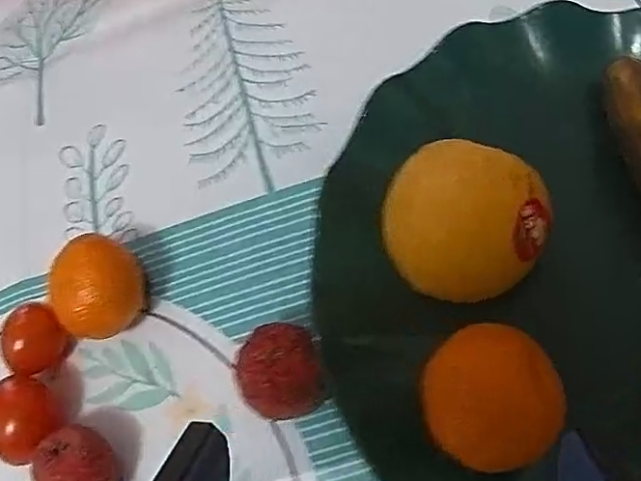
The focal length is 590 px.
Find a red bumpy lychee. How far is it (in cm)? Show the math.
Location: (277, 368)
Edges: (266, 323), (290, 419)
Size in the image = √((290 − 266)² + (419 − 323)²) = 99 px
Physical size ≈ 3.3 cm
Depth = focal length × physical size ÷ size in the image = 590 × 3.3 ÷ 99 = 19.7 cm
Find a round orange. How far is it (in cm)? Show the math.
Location: (492, 397)
Edges: (482, 324), (503, 472)
Size in the image = √((503 − 482)² + (472 − 324)²) = 149 px
Physical size ≈ 4.4 cm
Depth = focal length × physical size ÷ size in the image = 590 × 4.4 ÷ 149 = 17.4 cm
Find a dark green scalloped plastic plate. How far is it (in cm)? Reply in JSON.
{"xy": [487, 81], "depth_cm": 23.5}
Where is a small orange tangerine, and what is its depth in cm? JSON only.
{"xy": [97, 284], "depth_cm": 19.9}
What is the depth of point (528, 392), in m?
0.166
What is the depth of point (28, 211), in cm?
24.9
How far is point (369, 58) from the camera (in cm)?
26.5
